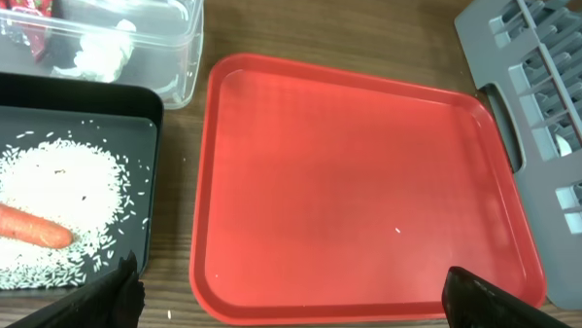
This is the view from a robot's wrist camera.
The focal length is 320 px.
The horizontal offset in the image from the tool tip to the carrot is twenty-two centimetres left.
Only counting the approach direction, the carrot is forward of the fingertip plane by thirteen centimetres.
